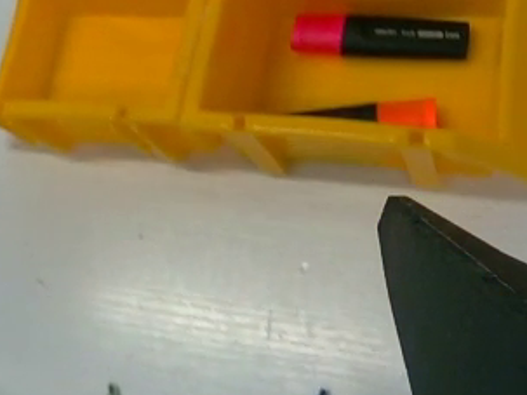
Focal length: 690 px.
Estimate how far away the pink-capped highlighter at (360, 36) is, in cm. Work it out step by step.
Real size ~ 10.3 cm
Endpoints: (293, 35), (468, 39)
Size in the image = sqrt((468 - 293)**2 + (39 - 35)**2) = 175 px
Distance = focal length * real size / size in the image = 690 * 10.3 / 175 = 40.6 cm
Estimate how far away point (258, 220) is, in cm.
41.1
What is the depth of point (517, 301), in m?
0.09
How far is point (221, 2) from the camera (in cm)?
38.7
